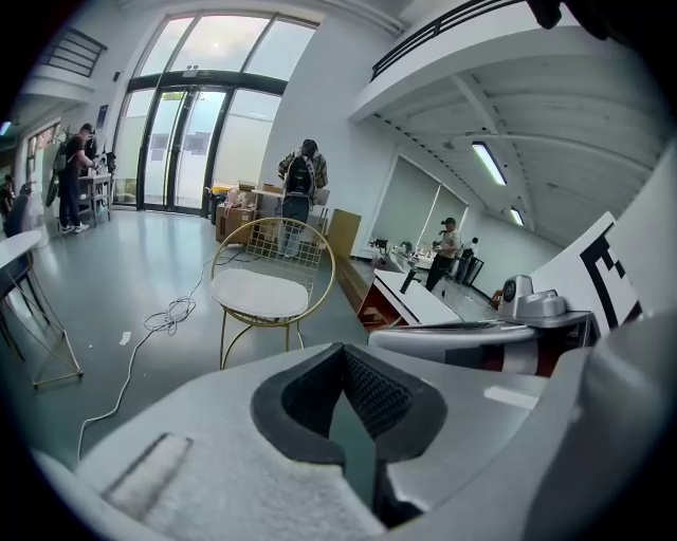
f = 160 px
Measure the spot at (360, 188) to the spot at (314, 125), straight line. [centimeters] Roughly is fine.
Estimated: 137 cm.
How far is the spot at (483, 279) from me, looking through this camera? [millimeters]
It's roughly 4135 mm from the lens.
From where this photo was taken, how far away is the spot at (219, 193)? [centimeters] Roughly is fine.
Around 201 cm.
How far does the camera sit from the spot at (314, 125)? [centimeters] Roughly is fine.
Roughly 207 cm.
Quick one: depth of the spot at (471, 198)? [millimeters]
Maybe 3768 mm.
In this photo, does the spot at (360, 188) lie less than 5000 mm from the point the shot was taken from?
Yes.
